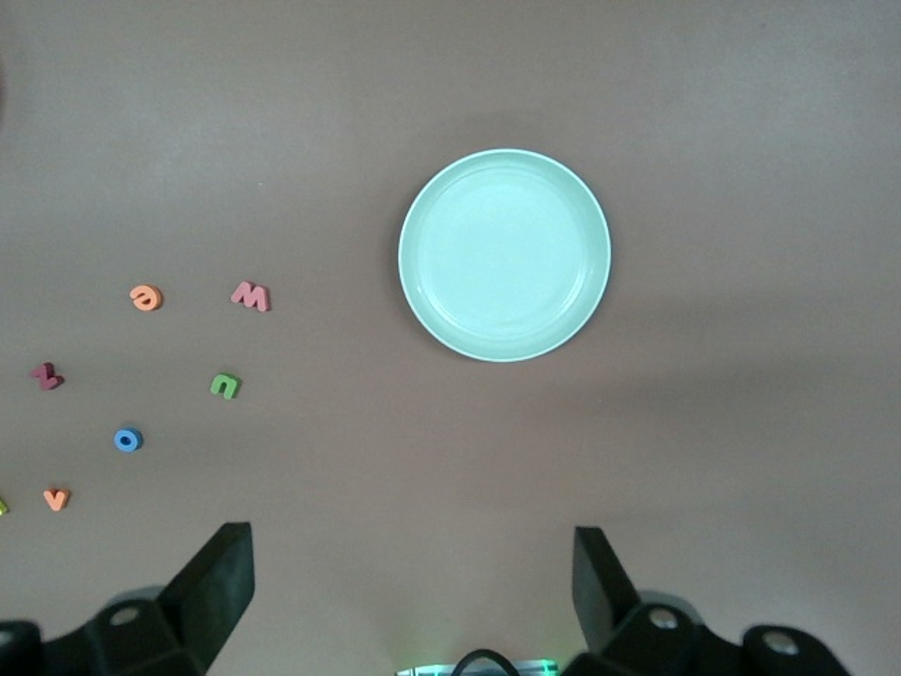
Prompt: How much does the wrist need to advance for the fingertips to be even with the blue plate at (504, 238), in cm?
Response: Still 37.9 cm.

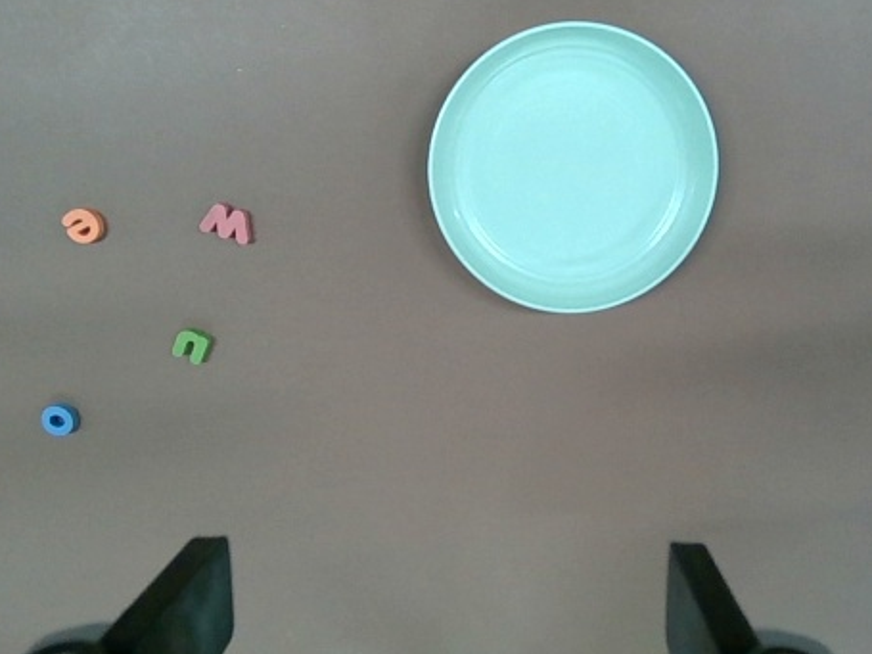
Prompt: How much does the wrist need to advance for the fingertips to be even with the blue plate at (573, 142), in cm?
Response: Still 37.7 cm.

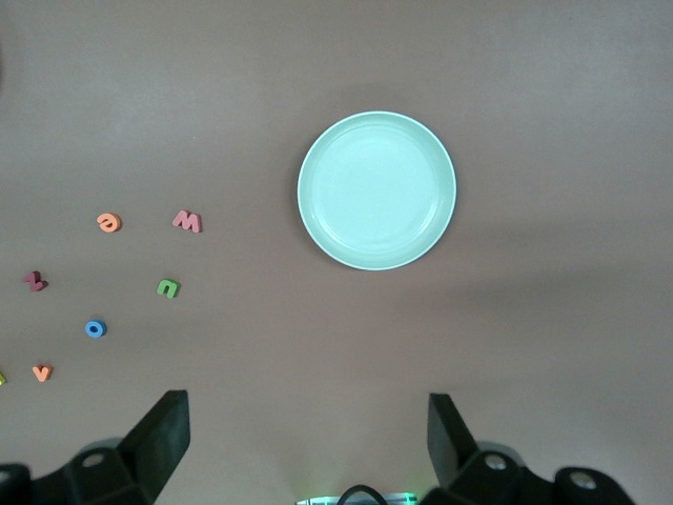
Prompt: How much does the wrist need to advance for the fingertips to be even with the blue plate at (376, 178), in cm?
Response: Still 37.9 cm.

